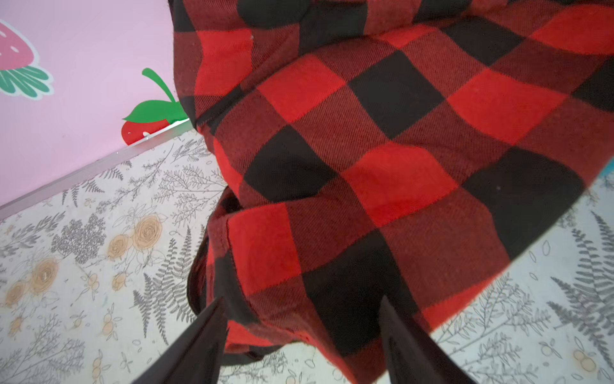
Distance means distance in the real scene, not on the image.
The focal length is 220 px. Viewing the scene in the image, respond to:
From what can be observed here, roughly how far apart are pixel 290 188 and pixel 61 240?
0.37m

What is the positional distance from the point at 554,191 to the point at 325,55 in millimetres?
126

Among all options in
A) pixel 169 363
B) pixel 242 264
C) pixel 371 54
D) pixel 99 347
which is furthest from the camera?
pixel 99 347

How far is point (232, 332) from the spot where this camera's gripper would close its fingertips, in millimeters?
60

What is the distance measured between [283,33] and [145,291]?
0.28 metres

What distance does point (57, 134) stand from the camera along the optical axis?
11.43 inches

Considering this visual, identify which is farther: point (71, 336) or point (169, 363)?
point (71, 336)

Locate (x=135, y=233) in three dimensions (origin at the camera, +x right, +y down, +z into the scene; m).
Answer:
(-0.209, 0.054, 0.268)

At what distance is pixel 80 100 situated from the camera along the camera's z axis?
26.6 cm

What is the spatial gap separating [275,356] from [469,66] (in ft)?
0.84

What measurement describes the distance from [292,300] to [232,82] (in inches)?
4.86

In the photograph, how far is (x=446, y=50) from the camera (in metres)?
0.13

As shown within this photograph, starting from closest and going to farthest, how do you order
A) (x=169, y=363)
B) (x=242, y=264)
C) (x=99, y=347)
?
(x=169, y=363)
(x=242, y=264)
(x=99, y=347)

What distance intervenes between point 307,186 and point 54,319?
0.35 meters

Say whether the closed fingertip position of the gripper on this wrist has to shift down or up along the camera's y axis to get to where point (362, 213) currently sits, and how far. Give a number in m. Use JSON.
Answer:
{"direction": "up", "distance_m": 0.039}

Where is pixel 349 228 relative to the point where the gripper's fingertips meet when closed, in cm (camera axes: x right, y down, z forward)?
(2.2, -3.2, 0.7)

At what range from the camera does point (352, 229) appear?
0.10 m

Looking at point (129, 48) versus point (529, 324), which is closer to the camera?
point (529, 324)

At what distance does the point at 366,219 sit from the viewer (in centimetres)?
10.1

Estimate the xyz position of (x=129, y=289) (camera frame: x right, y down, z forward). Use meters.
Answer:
(-0.198, 0.109, 0.245)

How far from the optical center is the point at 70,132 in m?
0.29

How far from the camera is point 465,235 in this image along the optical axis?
8.8 cm

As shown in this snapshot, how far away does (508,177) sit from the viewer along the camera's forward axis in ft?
0.31

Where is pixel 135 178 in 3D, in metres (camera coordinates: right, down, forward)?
(-0.232, -0.011, 0.297)

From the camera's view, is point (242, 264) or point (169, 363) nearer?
point (169, 363)

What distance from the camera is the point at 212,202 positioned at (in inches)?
10.27

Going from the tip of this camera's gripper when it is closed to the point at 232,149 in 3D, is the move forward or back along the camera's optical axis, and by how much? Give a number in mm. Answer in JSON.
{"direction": "forward", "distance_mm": 33}
